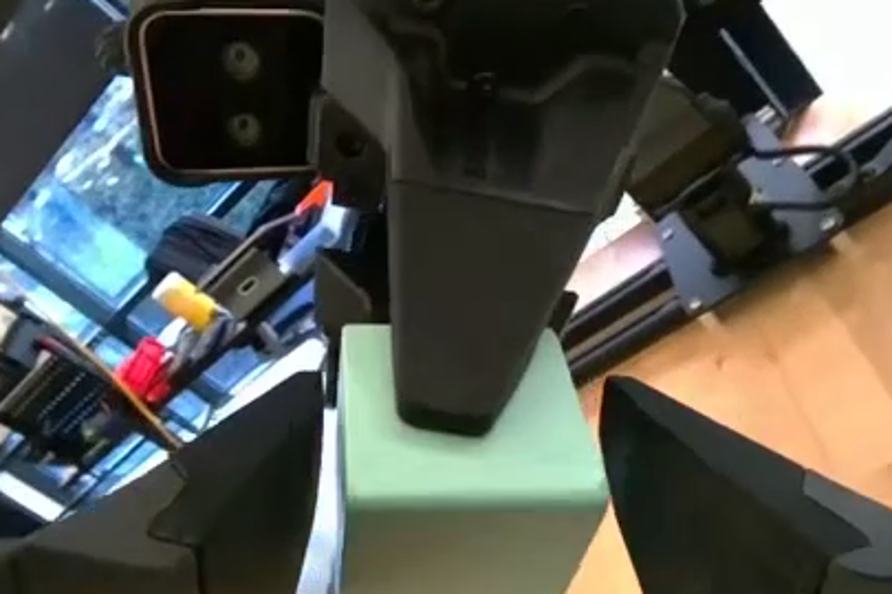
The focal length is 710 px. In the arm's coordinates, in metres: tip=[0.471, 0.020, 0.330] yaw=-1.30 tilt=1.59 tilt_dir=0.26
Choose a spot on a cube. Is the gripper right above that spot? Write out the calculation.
Cube: at (463, 471)
Going straight down, the gripper lands at: (466, 405)
Offset right in the picture: about -0.001 m
Offset up in the picture: about -0.016 m
Picture right, in the arm's axes = (cos(yaw), sin(yaw)) = (cos(-1.30), sin(-1.30)) = (0.267, -0.964)
Picture up, in the arm's axes = (-sin(yaw), cos(yaw)) = (0.964, 0.267)
Move = offset right * picture right + offset up * picture up = -0.001 * (0.267, -0.964) + (-0.016) * (0.964, 0.267) = (-0.016, -0.003) m
New position = tip + move = (0.471, 0.020) + (-0.016, -0.003) = (0.455, 0.017) m
Length of the move = sqrt((-0.016)^2 + (-0.003)^2) = 0.016 m
Lined up (within 0.02 m)? 0.016 < 0.02, so yes
